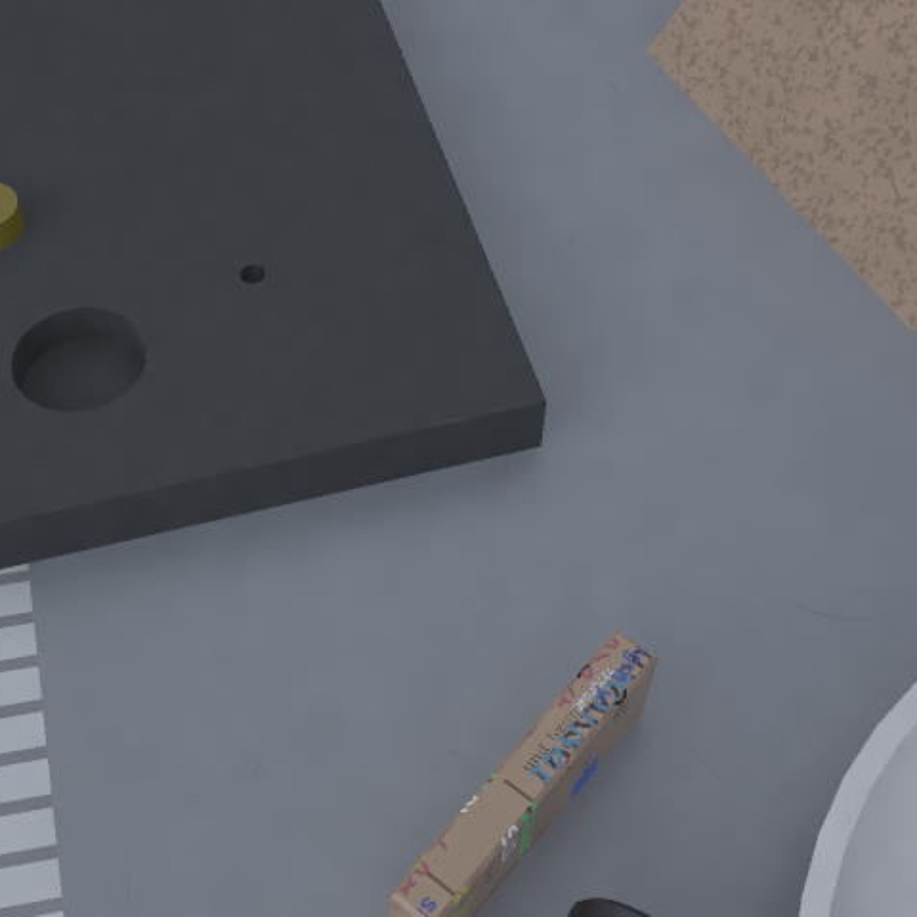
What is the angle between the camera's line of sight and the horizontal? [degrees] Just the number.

54

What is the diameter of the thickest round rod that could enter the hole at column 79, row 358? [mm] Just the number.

26

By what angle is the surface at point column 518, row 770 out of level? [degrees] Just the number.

1

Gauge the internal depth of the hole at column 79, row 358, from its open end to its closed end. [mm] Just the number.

9

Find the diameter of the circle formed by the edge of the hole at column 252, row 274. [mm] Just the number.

5

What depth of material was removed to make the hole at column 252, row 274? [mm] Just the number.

4

